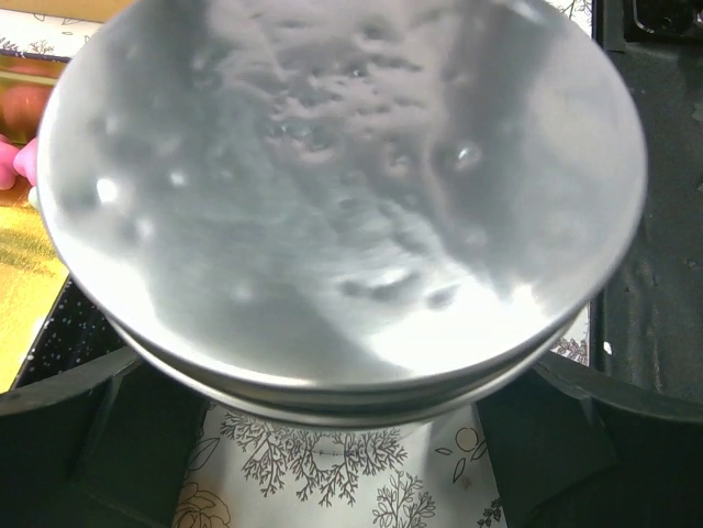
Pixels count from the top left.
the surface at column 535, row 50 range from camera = 0.068 m
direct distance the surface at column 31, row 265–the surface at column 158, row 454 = 0.100 m
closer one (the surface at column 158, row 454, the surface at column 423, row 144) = the surface at column 423, row 144
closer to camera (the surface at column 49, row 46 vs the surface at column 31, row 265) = the surface at column 31, row 265
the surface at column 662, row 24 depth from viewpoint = 0.227 m
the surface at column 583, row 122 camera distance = 0.061 m
